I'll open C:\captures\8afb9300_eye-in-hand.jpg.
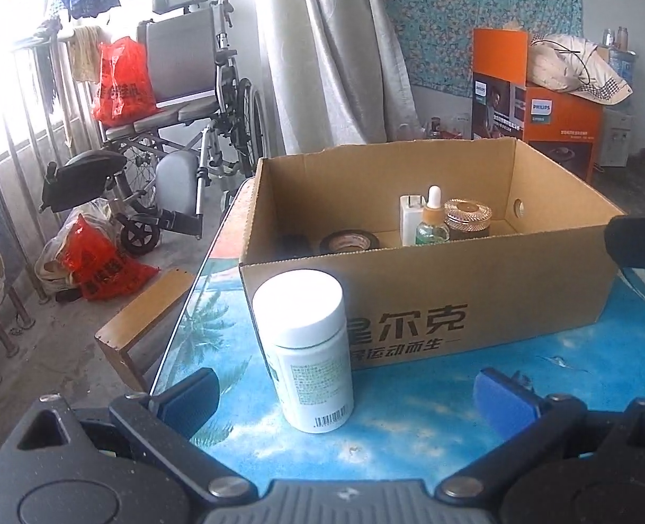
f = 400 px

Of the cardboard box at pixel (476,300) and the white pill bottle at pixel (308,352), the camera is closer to the white pill bottle.
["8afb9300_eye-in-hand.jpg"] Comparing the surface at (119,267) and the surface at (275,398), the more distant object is the surface at (119,267).
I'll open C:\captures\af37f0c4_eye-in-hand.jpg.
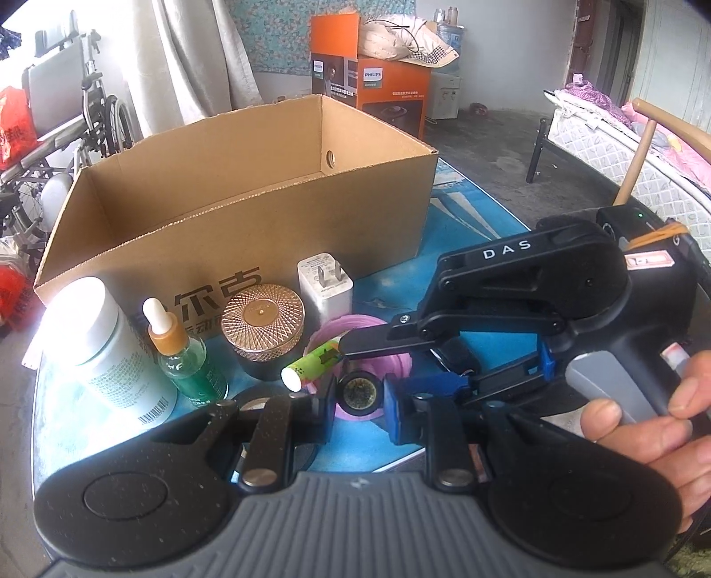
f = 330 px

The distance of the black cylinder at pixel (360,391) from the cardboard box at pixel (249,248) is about 4.6 inches.
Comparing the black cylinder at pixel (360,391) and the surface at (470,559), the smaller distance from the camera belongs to the surface at (470,559).
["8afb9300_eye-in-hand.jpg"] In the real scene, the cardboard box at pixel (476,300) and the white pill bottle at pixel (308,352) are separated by 5.5 inches, point to point.
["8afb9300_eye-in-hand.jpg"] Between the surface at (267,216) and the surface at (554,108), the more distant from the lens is the surface at (554,108).
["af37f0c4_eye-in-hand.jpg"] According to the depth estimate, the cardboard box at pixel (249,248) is 8.0 inches from the camera.
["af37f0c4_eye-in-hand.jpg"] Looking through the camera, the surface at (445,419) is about 3.4 inches away.
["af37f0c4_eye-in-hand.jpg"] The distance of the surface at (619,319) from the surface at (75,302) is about 10.4 inches.
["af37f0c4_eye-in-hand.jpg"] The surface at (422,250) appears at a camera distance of 13.0 inches.
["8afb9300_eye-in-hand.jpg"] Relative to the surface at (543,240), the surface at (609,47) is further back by 52.2 inches.
